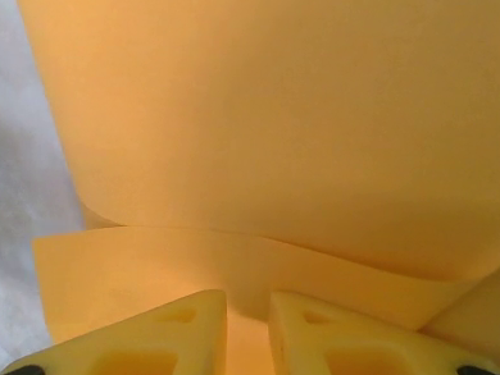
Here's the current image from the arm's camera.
Prompt: distance from fingertips to the paper at (277, 41)? Report lengths in cm. Answer in a sentence.
Response: Measured from the fingertips, the paper at (277, 41) is 5.2 centimetres away.

